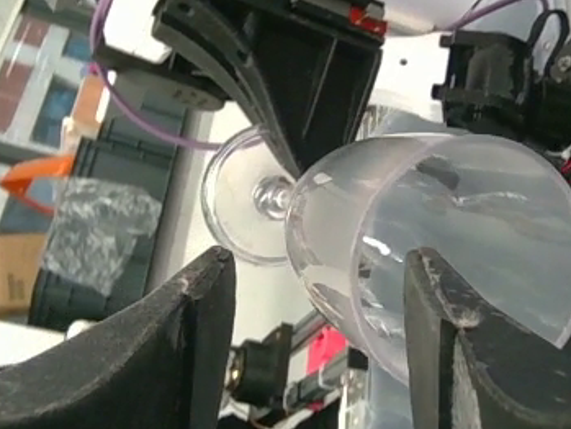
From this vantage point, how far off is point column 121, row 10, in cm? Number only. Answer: 55.7
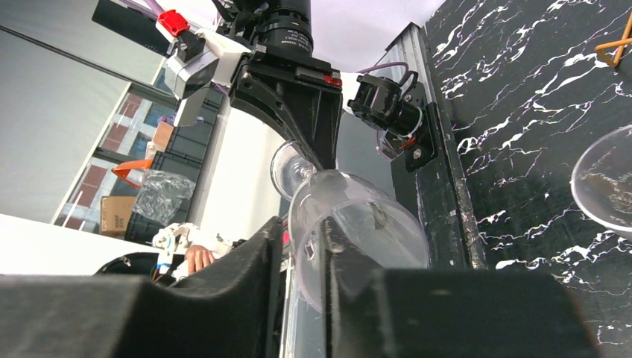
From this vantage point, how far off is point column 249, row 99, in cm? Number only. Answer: 31.1
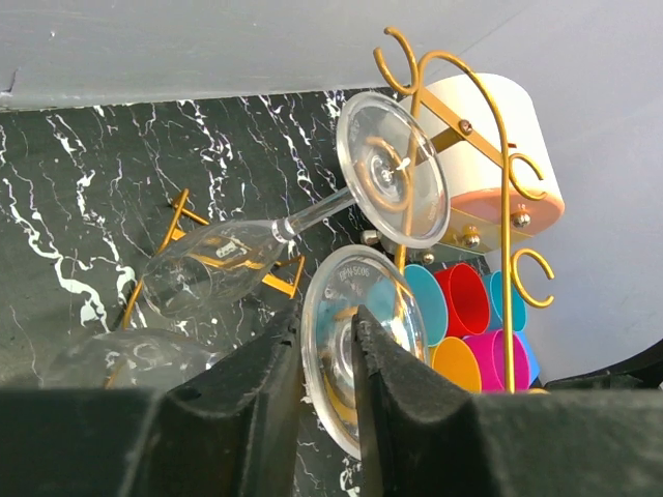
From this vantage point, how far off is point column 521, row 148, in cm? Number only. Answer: 54.0
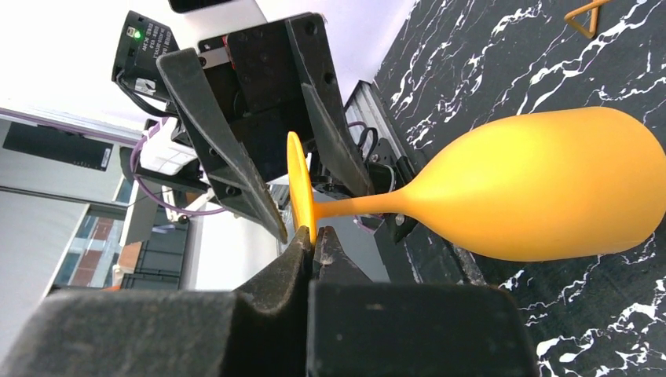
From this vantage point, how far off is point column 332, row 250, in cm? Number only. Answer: 11.0
